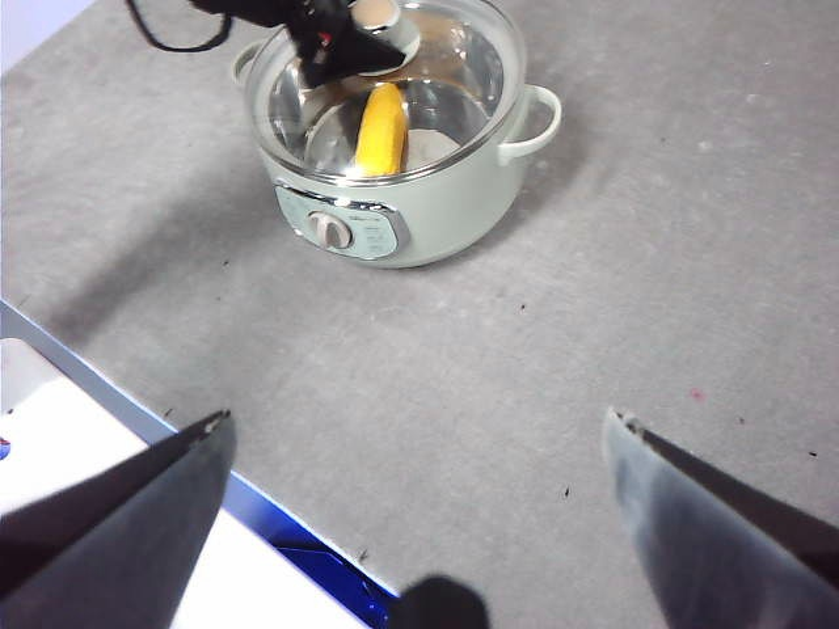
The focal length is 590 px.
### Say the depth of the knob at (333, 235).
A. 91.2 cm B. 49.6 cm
B

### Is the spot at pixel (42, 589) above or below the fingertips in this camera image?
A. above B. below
B

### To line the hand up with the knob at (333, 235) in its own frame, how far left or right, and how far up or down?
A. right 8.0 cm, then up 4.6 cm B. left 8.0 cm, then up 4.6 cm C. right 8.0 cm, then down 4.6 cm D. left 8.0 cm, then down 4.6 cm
D

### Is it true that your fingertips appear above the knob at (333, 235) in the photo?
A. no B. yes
A

